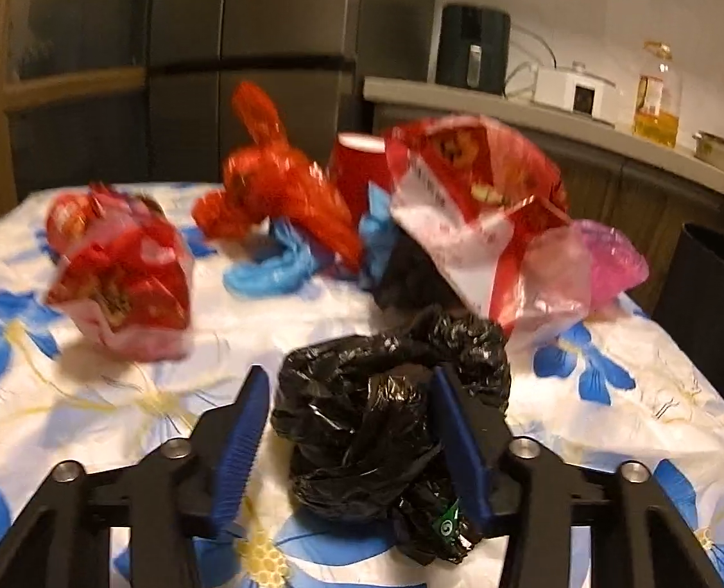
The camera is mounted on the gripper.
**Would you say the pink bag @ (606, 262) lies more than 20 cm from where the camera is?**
yes

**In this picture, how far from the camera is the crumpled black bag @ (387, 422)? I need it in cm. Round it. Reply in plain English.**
The distance from the camera to the crumpled black bag @ (387, 422) is 11 cm.

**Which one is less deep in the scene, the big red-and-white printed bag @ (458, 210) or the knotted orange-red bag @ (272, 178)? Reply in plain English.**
Of the big red-and-white printed bag @ (458, 210) and the knotted orange-red bag @ (272, 178), the one in front from the camera's view is the big red-and-white printed bag.

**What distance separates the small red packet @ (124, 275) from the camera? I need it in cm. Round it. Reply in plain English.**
The depth of the small red packet @ (124, 275) is 16 cm.

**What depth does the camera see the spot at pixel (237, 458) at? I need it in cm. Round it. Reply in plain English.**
Seen from the camera, the spot at pixel (237, 458) lies at a depth of 8 cm.

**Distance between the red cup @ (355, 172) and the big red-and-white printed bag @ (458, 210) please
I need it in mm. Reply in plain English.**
The distance of the red cup @ (355, 172) from the big red-and-white printed bag @ (458, 210) is about 135 mm.

